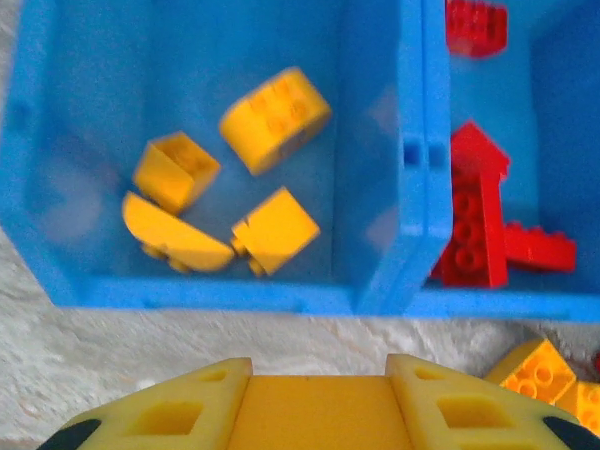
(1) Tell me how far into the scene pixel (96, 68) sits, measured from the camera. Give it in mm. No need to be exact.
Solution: 184 millimeters.
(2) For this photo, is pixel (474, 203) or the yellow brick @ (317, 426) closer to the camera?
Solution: The yellow brick @ (317, 426).
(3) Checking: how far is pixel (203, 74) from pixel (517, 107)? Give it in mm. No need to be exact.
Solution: 229 millimeters.
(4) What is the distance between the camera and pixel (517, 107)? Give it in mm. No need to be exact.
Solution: 289 millimeters.
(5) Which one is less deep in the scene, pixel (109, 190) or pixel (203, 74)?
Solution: Pixel (109, 190).
